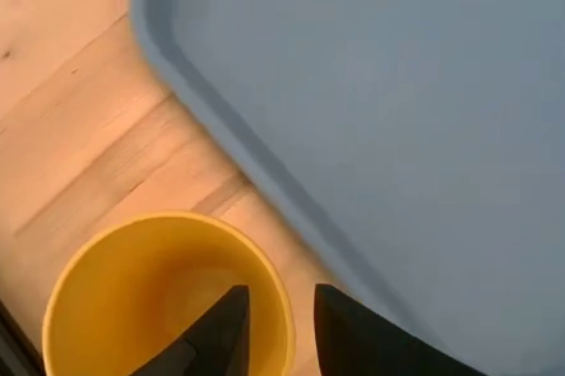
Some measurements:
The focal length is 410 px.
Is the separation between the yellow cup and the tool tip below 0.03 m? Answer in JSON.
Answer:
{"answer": false}
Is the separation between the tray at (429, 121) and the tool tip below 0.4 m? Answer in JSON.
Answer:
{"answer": true}
